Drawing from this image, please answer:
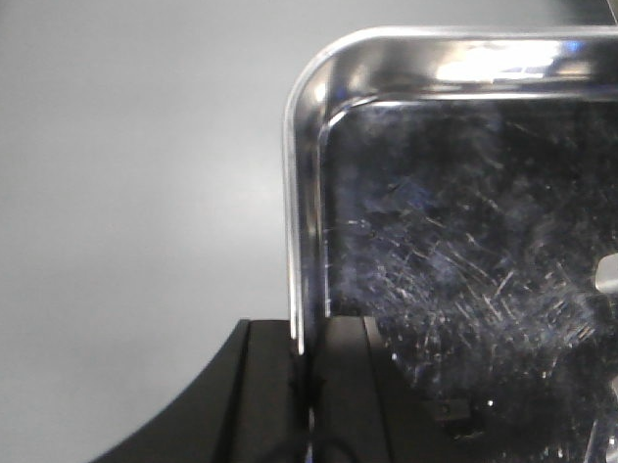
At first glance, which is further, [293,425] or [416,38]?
[416,38]

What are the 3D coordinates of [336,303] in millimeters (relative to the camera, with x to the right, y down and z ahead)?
(8, 22, 149)

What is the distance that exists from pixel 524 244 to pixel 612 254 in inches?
1.25

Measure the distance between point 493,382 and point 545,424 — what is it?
0.067 ft

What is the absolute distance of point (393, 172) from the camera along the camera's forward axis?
15.3 cm

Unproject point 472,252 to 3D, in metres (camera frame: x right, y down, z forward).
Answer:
(0.051, 0.006, 0.154)

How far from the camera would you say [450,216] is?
0.154 meters

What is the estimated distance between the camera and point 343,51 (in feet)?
0.478

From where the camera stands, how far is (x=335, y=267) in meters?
0.149

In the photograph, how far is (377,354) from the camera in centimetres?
9.9

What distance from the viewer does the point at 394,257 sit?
150 millimetres

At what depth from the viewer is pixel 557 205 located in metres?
0.161

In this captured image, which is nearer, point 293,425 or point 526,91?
point 293,425

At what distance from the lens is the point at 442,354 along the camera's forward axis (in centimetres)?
14.9

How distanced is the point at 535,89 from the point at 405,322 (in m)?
0.089

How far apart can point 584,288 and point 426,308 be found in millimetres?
54
